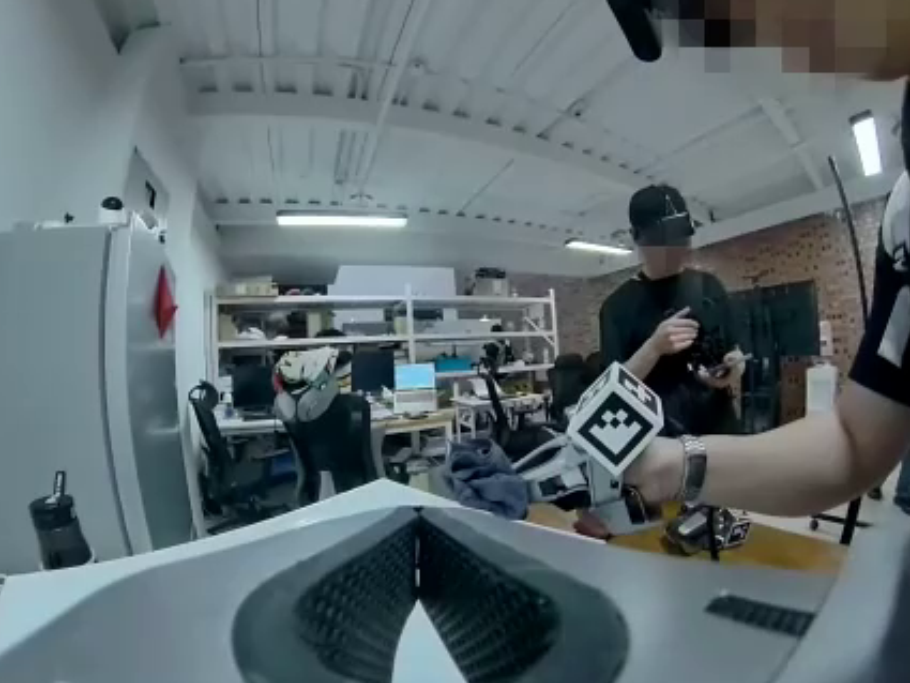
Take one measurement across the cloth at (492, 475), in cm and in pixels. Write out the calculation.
Real size ≈ 9.2 cm
Edge pixels: (447, 461), (526, 486)
Size in pixels = √((526 - 447)² + (486 - 461)²) = 83 px
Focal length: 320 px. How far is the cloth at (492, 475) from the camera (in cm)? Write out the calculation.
Depth = focal length · real size / size in pixels = 320 · 9.2 / 83 = 35.5 cm
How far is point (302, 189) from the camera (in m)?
2.916
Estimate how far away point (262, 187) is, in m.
2.772
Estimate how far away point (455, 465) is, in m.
0.354
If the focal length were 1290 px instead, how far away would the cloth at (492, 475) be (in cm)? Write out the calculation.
Depth = focal length · real size / size in pixels = 1290 · 9.2 / 83 = 143.0 cm
